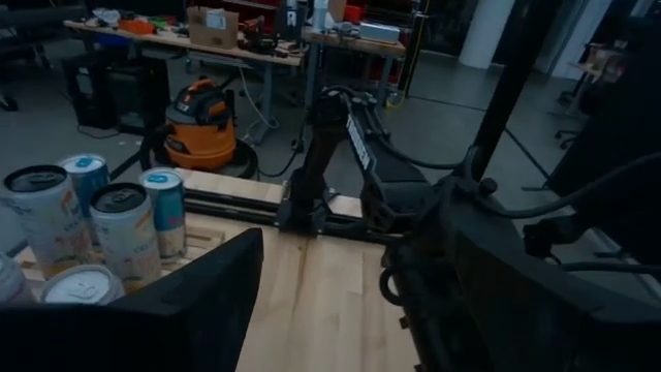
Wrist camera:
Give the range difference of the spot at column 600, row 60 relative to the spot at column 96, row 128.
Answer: around 167 centimetres
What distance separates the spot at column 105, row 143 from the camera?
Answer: around 267 centimetres
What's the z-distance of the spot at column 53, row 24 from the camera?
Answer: around 316 centimetres
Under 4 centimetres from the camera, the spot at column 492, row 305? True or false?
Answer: false
